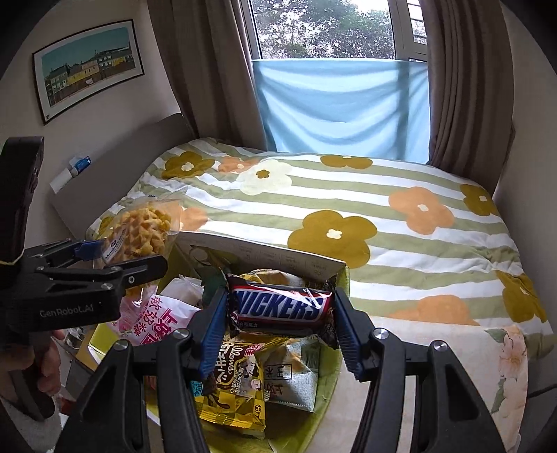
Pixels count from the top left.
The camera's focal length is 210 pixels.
<question>Estimate how far pixel (315, 371) lies from pixel (234, 303) in the physical scene. I need it in meters.</question>
<answer>Around 0.141 meters.</answer>
<question>Which sits further from the lens, pixel (385, 162) or pixel (186, 351)?</question>
<answer>Pixel (385, 162) is more distant.</answer>
<question>Is pixel (234, 303) more distant from the camera than 0.064 meters? True or false?</question>
<answer>true</answer>
<question>Estimate the camera's range to pixel (219, 258). I need it in meters.</question>
<answer>0.321 meters or so.</answer>
<question>Estimate how far from the lens pixel (378, 348) is. I need it in meters.</question>
<answer>I'd say 0.068 meters.</answer>
<question>Which is farther away in this picture, pixel (315, 371) or pixel (426, 272)?</question>
<answer>Probably pixel (426, 272).</answer>
